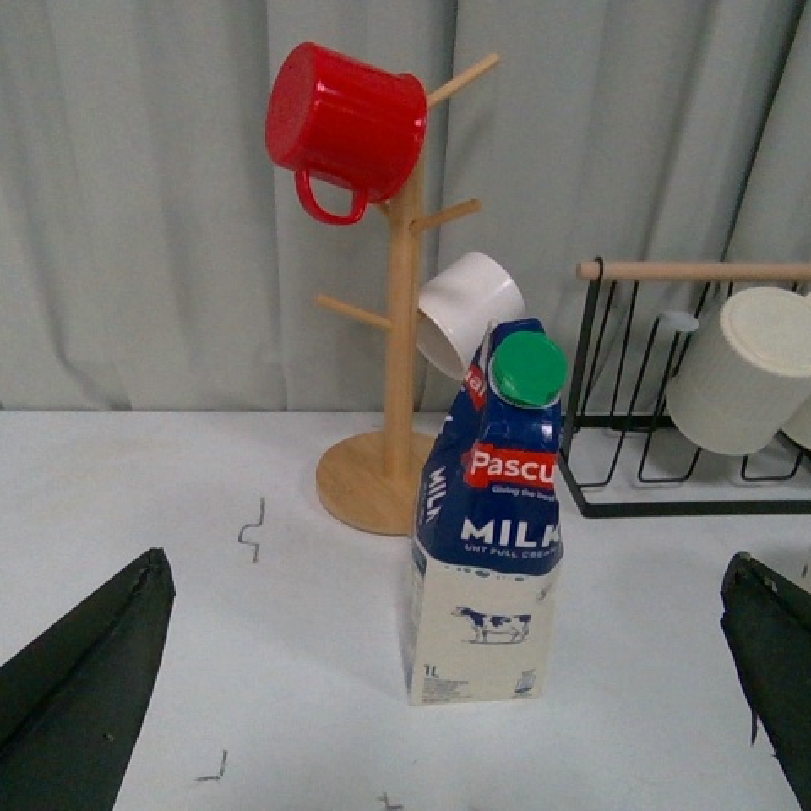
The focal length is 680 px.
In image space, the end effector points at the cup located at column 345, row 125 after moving up.
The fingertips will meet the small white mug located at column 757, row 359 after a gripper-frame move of 230mm right, 108mm down and 300mm forward.
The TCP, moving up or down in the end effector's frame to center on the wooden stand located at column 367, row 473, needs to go 236mm down.
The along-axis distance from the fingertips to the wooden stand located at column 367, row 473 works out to 360mm.
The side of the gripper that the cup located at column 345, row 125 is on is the left.
